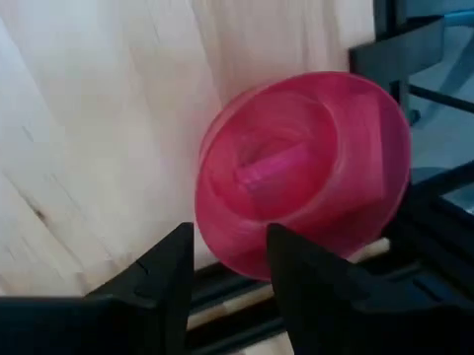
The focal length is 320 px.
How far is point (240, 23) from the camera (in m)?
0.171
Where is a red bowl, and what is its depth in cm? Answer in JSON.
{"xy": [306, 146], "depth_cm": 20.5}
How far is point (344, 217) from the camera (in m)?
0.214
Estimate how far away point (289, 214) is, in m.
0.223
